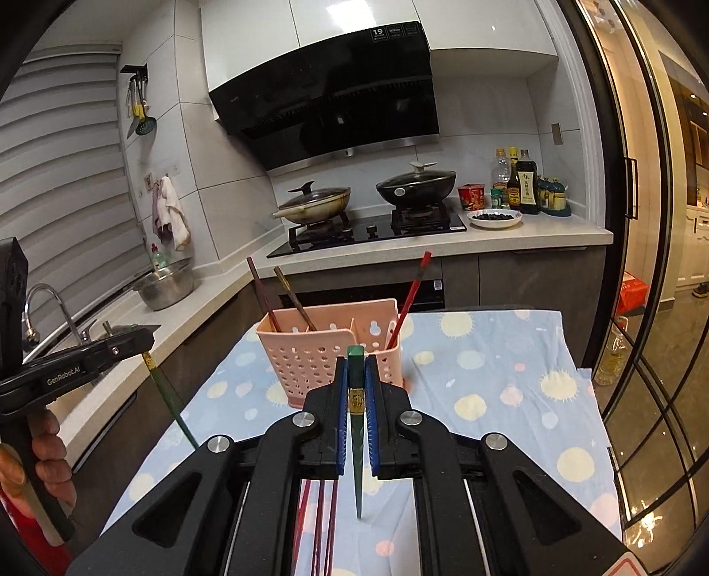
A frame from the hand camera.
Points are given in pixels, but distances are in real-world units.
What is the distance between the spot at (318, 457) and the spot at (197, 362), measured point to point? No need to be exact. 80 cm.
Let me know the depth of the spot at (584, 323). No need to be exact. 79 cm.
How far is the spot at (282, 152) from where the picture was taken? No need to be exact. 119 cm.
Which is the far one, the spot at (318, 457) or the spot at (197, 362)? The spot at (197, 362).
